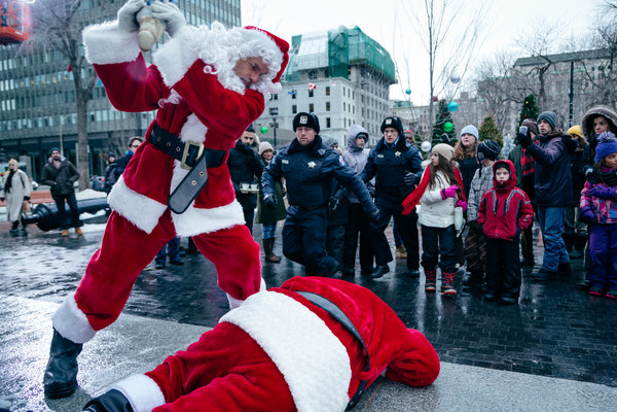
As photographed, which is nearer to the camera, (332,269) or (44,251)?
(332,269)

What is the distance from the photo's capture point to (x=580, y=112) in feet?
97.7

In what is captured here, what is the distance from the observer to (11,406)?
231 cm

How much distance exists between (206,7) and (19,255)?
54.5 metres

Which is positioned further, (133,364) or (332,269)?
(332,269)

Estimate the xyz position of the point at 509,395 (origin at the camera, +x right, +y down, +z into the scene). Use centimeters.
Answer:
(105, 99, 235)

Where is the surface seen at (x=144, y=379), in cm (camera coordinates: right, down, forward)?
(-67, 70, 182)

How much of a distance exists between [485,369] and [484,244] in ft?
8.92

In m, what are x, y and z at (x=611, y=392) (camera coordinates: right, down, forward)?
(1.58, 0.97, 2.34)

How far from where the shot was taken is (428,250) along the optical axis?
514 centimetres

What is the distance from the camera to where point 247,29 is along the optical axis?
2.45 metres

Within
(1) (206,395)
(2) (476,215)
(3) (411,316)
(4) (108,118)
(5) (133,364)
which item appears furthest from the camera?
(4) (108,118)

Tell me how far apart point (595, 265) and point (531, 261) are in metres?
1.41

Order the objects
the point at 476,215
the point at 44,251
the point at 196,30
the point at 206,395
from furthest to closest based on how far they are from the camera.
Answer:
1. the point at 44,251
2. the point at 476,215
3. the point at 196,30
4. the point at 206,395

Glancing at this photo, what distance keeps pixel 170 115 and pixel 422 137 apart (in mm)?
12096

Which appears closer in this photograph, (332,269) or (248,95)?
(248,95)

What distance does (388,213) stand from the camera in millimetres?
5879

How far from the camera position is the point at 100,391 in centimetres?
246

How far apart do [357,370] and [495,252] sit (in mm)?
3150

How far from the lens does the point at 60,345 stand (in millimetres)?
2539

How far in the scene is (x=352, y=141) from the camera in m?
6.67

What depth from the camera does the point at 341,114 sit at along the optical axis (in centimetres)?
7312

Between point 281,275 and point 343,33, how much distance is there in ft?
225
